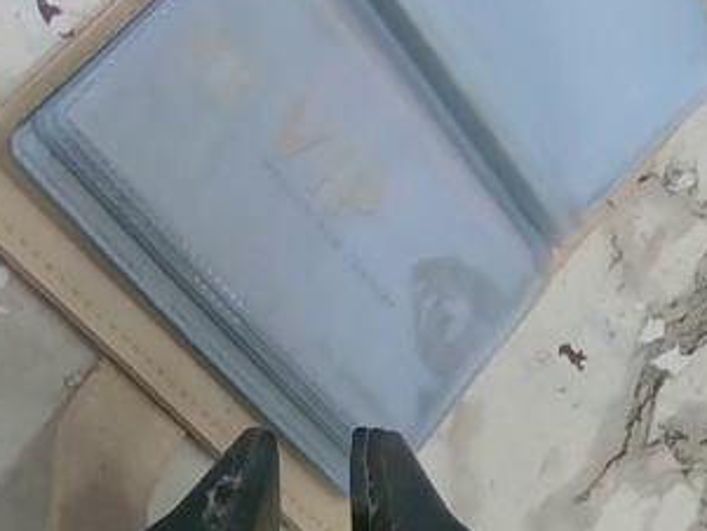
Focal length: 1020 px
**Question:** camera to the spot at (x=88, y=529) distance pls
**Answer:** Approx. 7.1 inches.

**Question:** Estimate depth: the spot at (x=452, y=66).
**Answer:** Approx. 8.0 inches.

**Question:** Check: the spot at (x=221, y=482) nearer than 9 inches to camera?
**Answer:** Yes.

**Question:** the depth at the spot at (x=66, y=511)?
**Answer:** Approx. 7.0 inches.

